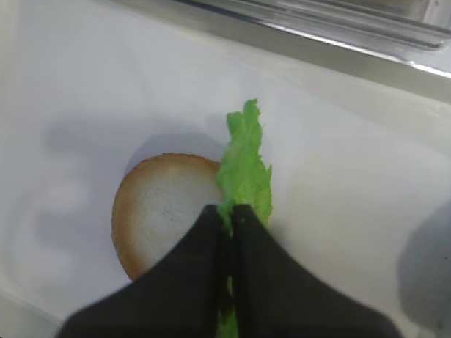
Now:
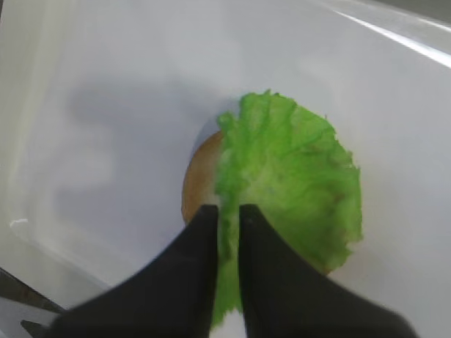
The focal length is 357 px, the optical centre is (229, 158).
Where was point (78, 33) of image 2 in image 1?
[14, 80]
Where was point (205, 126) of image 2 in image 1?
[131, 158]
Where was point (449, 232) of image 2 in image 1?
[337, 238]
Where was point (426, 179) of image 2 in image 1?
[314, 194]
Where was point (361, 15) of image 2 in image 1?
[252, 62]
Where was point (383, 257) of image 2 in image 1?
hidden
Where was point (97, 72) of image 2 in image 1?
[32, 115]
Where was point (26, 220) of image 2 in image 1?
out of view
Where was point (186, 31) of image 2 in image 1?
[110, 77]
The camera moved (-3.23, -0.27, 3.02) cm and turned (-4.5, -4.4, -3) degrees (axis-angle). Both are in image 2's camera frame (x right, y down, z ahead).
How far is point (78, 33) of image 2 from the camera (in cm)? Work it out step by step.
In image 1: (14, 80)
Lens distortion: small
With the camera's turn undone = (14, 80) rotated by (4.5, 4.4, 3) degrees = (51, 44)
Shift in x = 51 - 78 = -27 px
Pixels from centre = 51 - 229 = -178 px
Depth = (focal length * move right - pixels from centre * move ahead) / shift = (357 * (-3.23) - (-178) * 3.02) / (-27) = (-1153.11 - (-537.56)) / (-27) = -615.55 / (-27) = 22.8 cm
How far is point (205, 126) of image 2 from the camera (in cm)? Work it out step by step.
In image 1: (131, 158)
Lens distortion: small
With the camera's turn undone = (131, 158) rotated by (4.5, 4.4, 3) degrees = (160, 126)
Shift in x = 160 - 205 = -45 px
Pixels from centre = 160 - 229 = -69 px
Depth = (focal length * move right - pixels from centre * move ahead) / shift = (357 * (-3.23) - (-69) * 3.02) / (-45) = (-1153.11 - (-208.38)) / (-45) = -944.73 / (-45) = 21.0 cm
